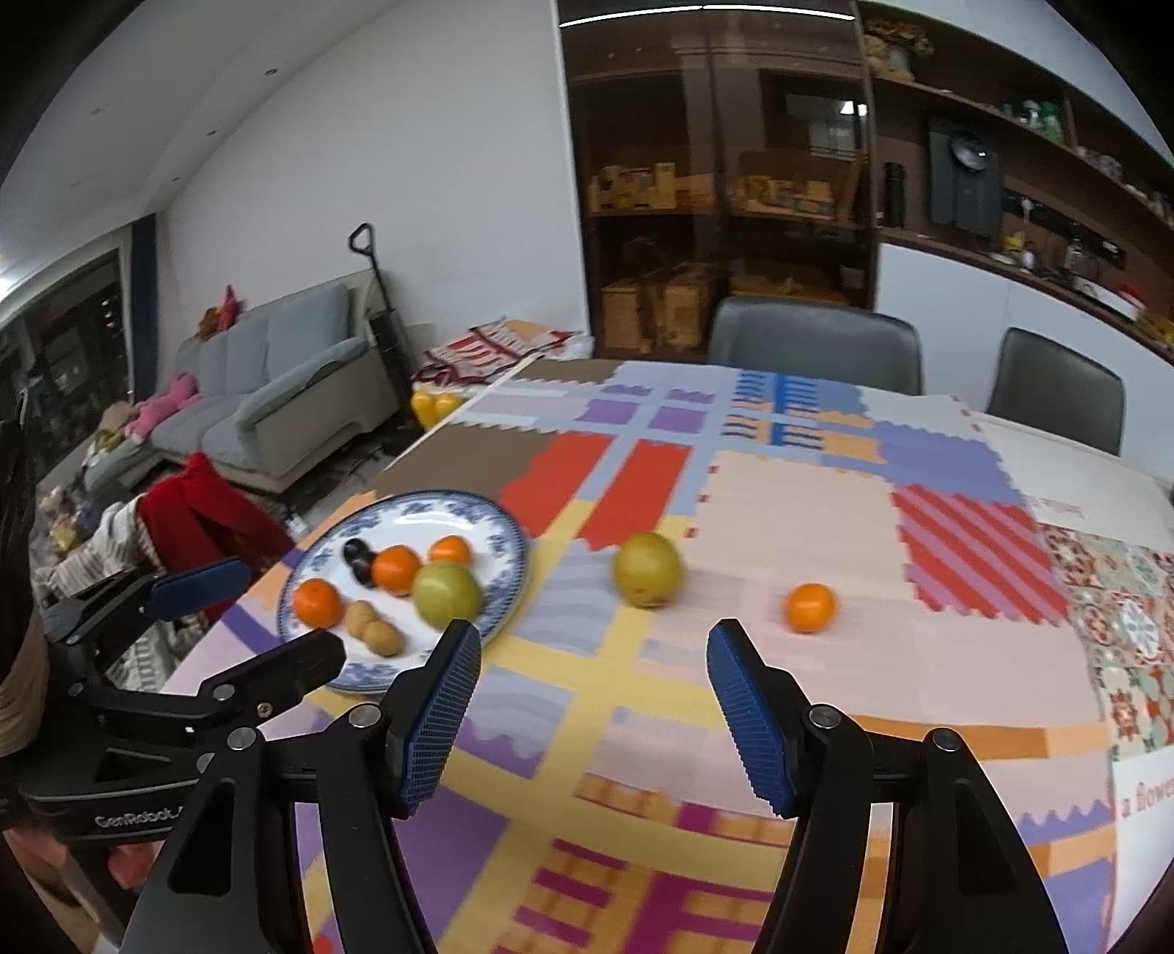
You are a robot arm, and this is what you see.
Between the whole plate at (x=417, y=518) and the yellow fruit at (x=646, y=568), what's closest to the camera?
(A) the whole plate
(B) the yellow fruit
(B)
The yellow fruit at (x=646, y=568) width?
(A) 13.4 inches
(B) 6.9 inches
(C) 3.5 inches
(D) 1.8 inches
(D)
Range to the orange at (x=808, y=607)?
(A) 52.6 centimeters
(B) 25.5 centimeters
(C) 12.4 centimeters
(B)
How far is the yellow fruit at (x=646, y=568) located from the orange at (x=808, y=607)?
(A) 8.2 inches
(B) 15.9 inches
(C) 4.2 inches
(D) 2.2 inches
(C)
